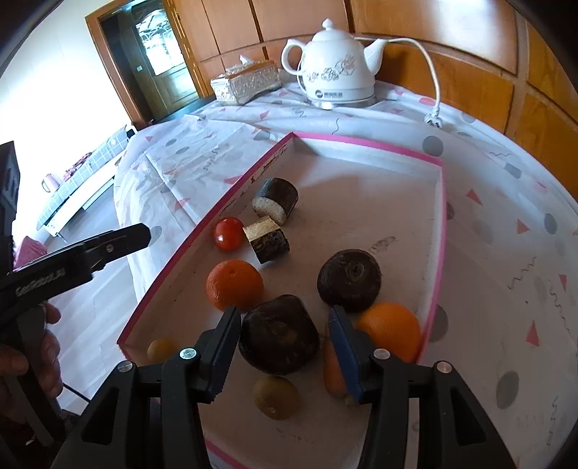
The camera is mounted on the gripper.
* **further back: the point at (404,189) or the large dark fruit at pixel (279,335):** the point at (404,189)
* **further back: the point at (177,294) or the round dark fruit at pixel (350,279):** the point at (177,294)
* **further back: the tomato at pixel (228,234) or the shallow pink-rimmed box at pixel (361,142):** the shallow pink-rimmed box
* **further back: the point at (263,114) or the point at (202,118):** the point at (202,118)
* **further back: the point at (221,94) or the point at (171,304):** the point at (221,94)
